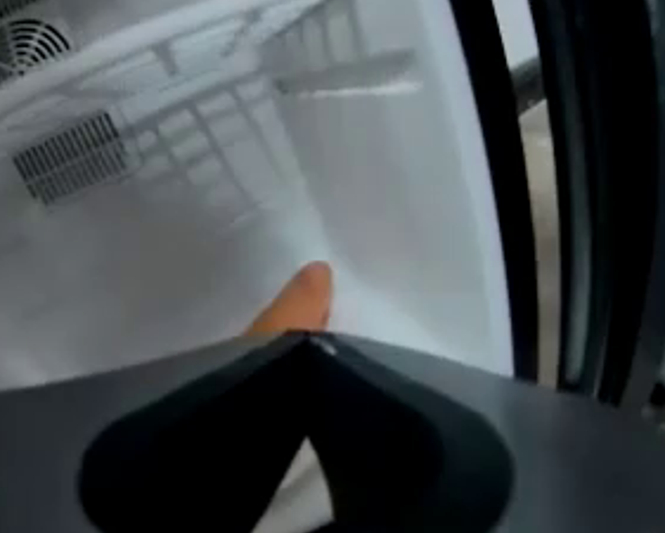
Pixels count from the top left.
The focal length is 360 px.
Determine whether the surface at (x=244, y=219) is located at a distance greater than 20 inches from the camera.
No
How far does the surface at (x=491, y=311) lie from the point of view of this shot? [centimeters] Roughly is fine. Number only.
15
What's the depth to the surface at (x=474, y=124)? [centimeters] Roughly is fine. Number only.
11
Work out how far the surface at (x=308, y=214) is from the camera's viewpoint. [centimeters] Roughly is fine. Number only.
30
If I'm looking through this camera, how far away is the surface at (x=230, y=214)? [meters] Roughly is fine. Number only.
0.28
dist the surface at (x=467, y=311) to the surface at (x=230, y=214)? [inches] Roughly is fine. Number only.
8
